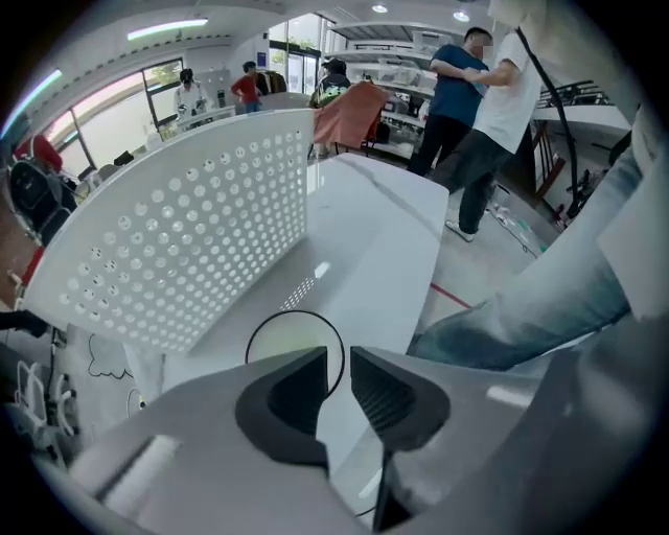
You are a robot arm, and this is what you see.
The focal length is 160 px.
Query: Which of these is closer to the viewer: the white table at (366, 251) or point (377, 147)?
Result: The white table at (366, 251) is closer to the camera.
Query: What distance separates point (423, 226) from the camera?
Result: It's 0.37 m away.
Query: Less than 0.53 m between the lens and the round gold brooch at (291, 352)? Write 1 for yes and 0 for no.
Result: There isn't a round gold brooch in this view.
